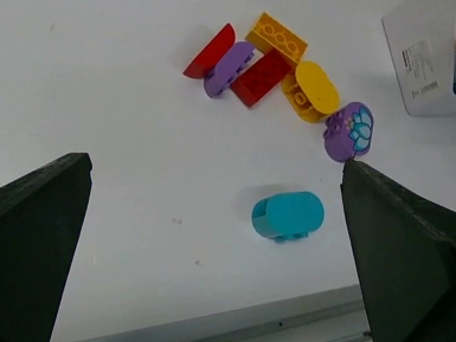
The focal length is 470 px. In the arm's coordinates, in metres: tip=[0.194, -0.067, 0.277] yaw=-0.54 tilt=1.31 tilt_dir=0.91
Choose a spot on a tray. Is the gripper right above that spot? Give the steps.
Tray: at (445, 64)
Where the gripper would land: (90, 252)
Offset right in the image ≈ 0.351 m
Offset up in the image ≈ 0.213 m
Image right, in the arm's axes = (cos(yaw), sin(yaw)) = (cos(-0.54), sin(-0.54)) = (0.858, -0.514)
Image up, in the arm's axes = (-sin(yaw), cos(yaw)) = (0.514, 0.858)
Move = offset right * image right + offset up * image up = 0.351 * (0.858, -0.514) + 0.213 * (0.514, 0.858) = (0.411, 0.002) m
Goal = tip + move = (0.194, -0.067) + (0.411, 0.002) = (0.605, -0.065) m
Length of the move = sqrt(0.411^2 + 0.002^2) = 0.411 m
Lined up (within 0.02 m)? 0.411 >= 0.02, so no
